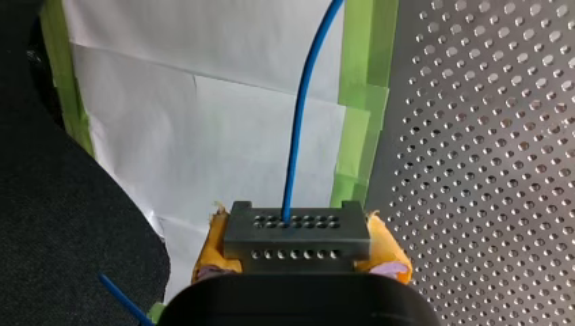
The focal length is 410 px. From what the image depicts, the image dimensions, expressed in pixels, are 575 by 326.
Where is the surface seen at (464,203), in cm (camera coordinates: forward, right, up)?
(43.3, 18.5, -3.0)

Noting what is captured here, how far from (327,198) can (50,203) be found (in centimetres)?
37.4

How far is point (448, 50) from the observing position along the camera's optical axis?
0.38 m

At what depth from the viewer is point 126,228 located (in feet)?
2.07

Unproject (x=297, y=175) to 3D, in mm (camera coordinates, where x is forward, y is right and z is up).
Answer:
(500, 10, -2)

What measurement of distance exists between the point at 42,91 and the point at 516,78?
0.61m

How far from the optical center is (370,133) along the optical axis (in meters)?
0.44

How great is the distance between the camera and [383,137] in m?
0.44

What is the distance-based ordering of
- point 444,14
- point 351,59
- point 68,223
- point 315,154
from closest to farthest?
1. point 444,14
2. point 351,59
3. point 315,154
4. point 68,223

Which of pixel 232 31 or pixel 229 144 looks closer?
pixel 232 31

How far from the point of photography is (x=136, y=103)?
551 millimetres

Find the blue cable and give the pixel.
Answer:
(299,128)

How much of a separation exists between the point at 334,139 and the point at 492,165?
0.16 meters

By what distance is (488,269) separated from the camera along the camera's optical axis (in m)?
0.45

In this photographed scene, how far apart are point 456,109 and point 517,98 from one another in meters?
0.05

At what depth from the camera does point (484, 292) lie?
1.536 feet

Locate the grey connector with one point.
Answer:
(296,230)

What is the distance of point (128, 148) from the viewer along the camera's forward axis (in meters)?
0.60

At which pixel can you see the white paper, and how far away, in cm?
(224, 136), 52.1 cm

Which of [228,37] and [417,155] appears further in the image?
[228,37]
